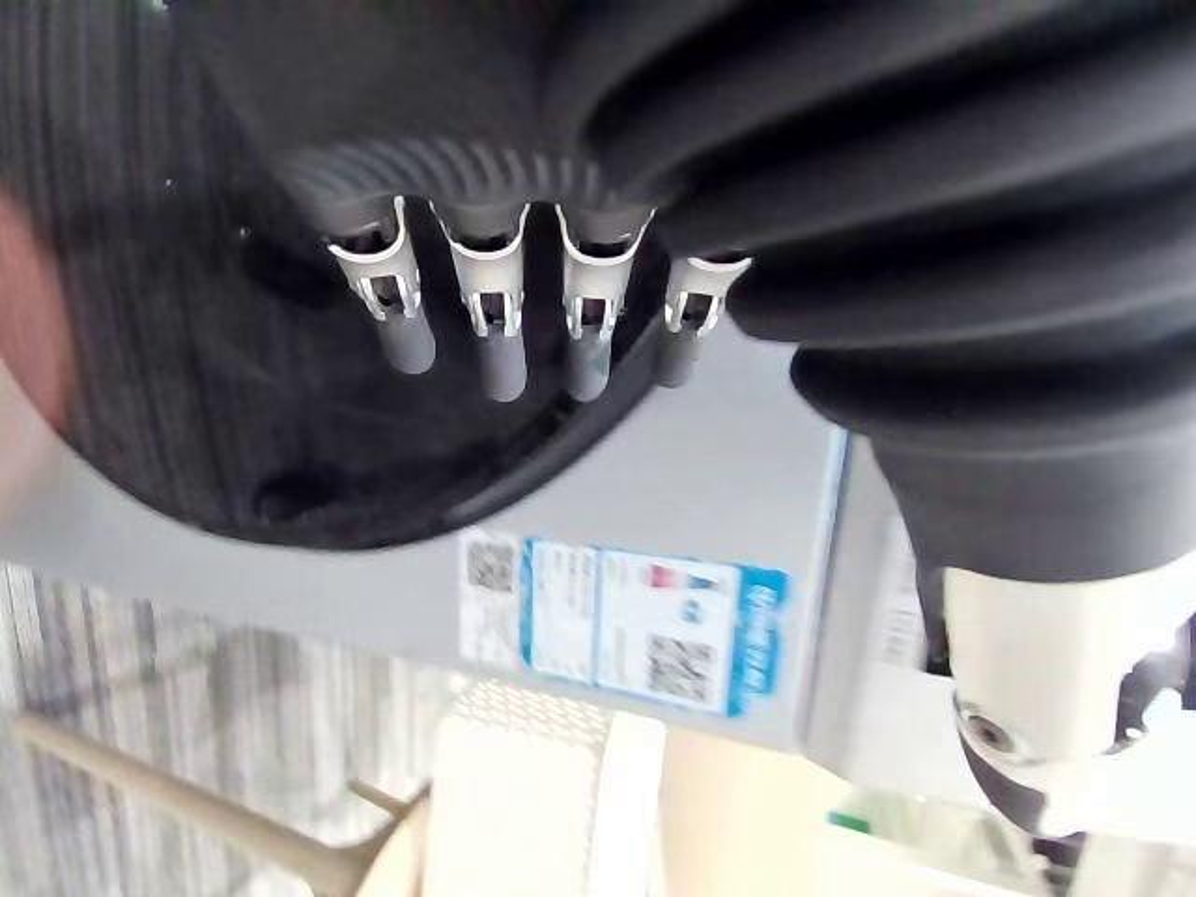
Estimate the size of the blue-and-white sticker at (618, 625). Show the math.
True span ≈ 14.8 cm
Edges: (461, 605), (782, 646)
Span in the image = √((782 - 461)² + (646 - 605)²) = 324 px
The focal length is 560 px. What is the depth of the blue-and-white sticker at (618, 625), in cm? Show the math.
Distance from the camera = focal length · true span / span in the image = 560 · 14.8 / 324 = 25.6 cm
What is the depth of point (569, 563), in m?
0.260
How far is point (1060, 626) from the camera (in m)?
0.112
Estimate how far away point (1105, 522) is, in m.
0.088
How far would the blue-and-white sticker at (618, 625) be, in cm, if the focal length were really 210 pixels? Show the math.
Distance from the camera = focal length · true span / span in the image = 210 · 14.8 / 324 = 9.6 cm
